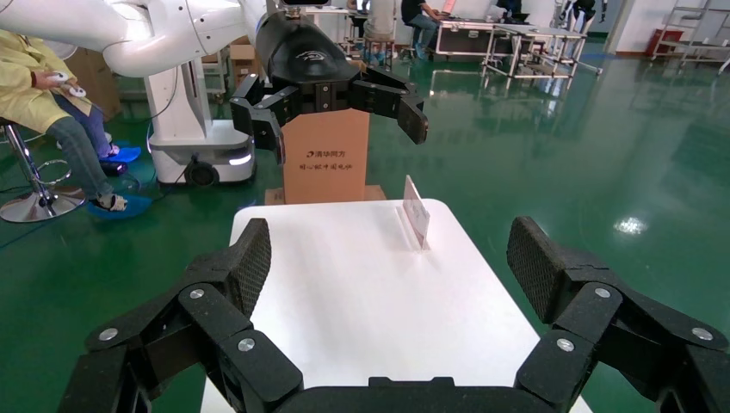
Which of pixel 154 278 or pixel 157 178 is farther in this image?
pixel 157 178

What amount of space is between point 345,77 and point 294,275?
537 mm

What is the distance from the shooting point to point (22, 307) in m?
1.338

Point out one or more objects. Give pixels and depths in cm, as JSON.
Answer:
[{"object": "small upright card stand", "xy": [417, 212], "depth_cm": 89.7}, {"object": "tall printed brown box", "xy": [326, 159], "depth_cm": 163.7}, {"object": "table", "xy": [362, 284], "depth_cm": 76.2}]

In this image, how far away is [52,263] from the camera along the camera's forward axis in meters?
1.536

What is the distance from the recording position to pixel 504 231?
1958 millimetres

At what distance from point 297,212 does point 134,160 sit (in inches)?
72.37

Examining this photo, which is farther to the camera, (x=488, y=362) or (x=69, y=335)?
(x=69, y=335)

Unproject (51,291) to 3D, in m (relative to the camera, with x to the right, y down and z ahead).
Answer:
(-1.197, 0.306, 1.407)

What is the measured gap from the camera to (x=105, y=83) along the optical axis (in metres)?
2.744

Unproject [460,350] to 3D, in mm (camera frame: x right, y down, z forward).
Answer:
(156, 237, 632)

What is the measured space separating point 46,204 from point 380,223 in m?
1.760

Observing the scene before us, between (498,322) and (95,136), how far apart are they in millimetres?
2162

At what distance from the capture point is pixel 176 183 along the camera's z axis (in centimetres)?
204.9

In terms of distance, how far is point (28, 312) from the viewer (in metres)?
1.319

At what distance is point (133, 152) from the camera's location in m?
2.212

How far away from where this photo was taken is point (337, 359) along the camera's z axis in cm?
62.0

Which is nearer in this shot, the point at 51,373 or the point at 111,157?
the point at 51,373
